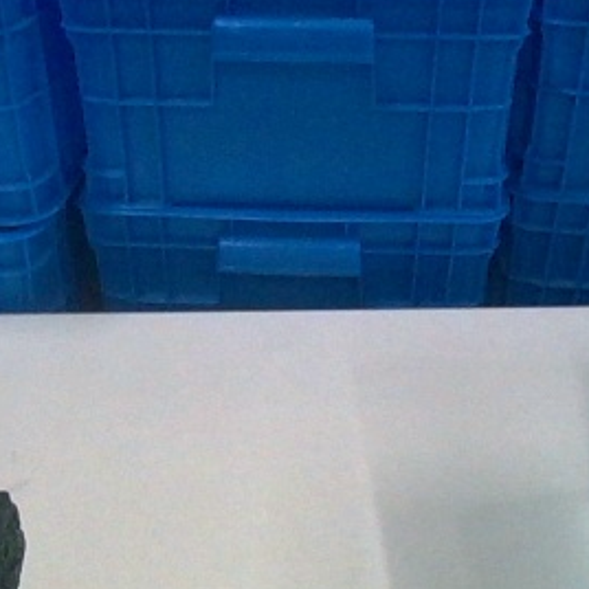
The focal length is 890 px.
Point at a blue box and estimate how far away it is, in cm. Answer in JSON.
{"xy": [350, 93], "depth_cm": 59.2}
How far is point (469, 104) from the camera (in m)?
0.60
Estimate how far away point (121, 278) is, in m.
0.67
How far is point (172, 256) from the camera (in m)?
0.66
